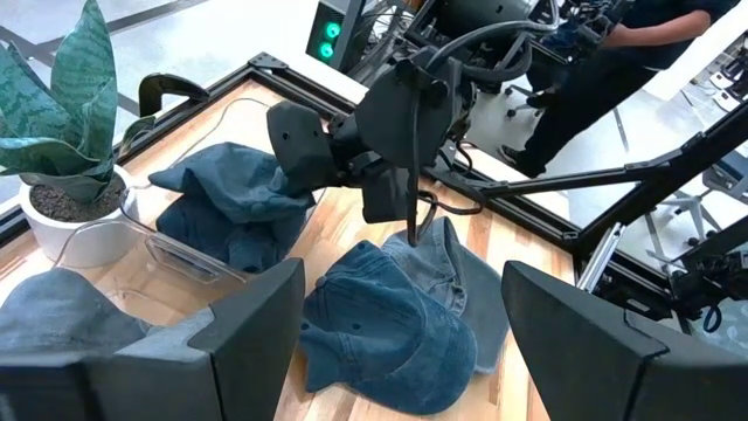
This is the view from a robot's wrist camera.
Along the viewing direction, how far away is the hat near (386,343), in centimeters? Just the number.
44
Is the potted plant beyond where the jaws end up after a 42 cm advance along their pointing direction? Yes or no?
no
how far should the hand go to the side and up or down to be in front of the hat near (386,343)
Use centimeters. Just the number. Positive means right and up.
(+0, -23)
Up or down, in the image from the gripper's camera, to point the fingers at the potted plant?
up
I'm aiming for the potted plant: left or right from here?
left
